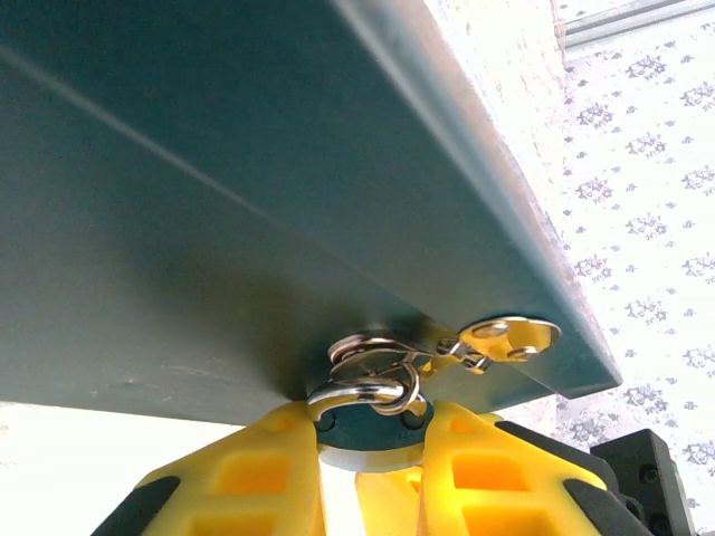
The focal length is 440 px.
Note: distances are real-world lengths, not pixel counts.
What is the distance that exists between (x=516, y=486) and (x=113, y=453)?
0.12m

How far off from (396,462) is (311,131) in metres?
0.05

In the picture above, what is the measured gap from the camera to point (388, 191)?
0.04 metres

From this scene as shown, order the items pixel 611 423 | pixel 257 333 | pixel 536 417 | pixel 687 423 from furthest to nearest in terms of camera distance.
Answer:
1. pixel 611 423
2. pixel 687 423
3. pixel 536 417
4. pixel 257 333

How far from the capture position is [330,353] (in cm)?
7.0

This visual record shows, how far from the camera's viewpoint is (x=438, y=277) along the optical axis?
0.05 meters

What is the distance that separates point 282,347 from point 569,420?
66.2 centimetres

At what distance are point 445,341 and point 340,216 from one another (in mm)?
38

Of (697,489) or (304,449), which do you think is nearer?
(304,449)

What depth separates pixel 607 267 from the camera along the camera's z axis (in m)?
0.62

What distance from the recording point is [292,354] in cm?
6.9

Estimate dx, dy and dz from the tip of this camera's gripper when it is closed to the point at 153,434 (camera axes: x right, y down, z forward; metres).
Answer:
(-0.067, 0.017, 0.043)

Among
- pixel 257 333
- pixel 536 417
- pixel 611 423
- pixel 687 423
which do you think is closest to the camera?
pixel 257 333

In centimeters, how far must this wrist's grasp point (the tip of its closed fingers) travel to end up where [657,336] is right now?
61.9

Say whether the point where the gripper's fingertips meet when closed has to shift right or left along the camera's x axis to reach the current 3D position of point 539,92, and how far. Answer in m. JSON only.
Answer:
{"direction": "right", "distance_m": 0.204}

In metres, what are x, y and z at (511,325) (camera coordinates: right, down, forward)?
(0.020, 0.008, 0.060)

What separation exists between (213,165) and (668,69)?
0.78 metres

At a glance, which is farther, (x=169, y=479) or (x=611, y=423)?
(x=611, y=423)

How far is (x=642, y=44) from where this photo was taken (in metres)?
0.63

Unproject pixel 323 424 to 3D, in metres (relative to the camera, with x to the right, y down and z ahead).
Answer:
(-0.007, 0.029, 0.081)

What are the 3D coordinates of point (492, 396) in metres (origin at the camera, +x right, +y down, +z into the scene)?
(0.037, 0.036, 0.124)

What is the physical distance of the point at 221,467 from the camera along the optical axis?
0.07m

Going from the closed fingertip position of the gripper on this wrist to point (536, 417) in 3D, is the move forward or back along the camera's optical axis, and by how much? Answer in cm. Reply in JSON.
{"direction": "forward", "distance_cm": 40.1}

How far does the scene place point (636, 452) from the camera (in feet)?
0.48

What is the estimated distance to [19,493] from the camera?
10.8 centimetres

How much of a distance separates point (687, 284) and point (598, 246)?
118 mm
